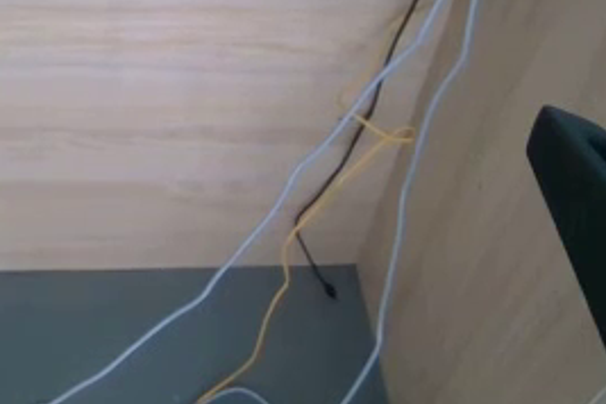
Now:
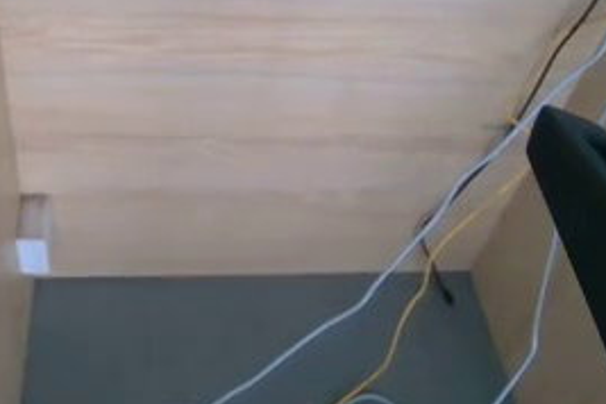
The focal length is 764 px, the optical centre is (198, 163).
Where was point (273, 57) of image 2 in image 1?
[109, 48]
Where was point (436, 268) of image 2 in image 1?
[314, 262]
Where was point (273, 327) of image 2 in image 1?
[148, 320]
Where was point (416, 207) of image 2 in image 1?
[288, 200]
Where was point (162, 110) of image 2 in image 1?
[8, 101]
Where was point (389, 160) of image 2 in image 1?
[249, 151]
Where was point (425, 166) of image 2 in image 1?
[288, 158]
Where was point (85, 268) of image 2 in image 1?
out of view
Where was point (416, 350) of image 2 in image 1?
[290, 343]
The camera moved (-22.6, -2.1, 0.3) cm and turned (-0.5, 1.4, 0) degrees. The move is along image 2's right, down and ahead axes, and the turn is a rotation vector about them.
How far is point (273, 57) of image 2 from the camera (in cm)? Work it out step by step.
Match in image 1: (109, 48)
Lens distortion: small
Corrected for the turn = (109, 48) rotated by (0.5, -1.4, 0) degrees = (90, 41)
Parallax in x = 90 - 273 = -183 px
Pixels from centre = 90 - 198 = -108 px
Depth = (focal length * move right - pixels from centre * move ahead) / parallax = (764 * (-22.6) - (-108) * 0.3) / (-183) = (-17266.4 - (-32.4)) / (-183) = -17234 / (-183) = 94.2 cm
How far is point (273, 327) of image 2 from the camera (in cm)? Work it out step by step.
Match in image 1: (148, 320)
Lens distortion: small
Corrected for the turn = (148, 320) rotated by (0.5, -1.4, 0) degrees = (129, 313)
Parallax in x = 129 - 273 = -144 px
Pixels from centre = 129 - 198 = -69 px
Depth = (focal length * move right - pixels from centre * move ahead) / parallax = (764 * (-22.6) - (-69) * 0.3) / (-144) = (-17266.4 - (-20.7)) / (-144) = -17245.7 / (-144) = 119.8 cm
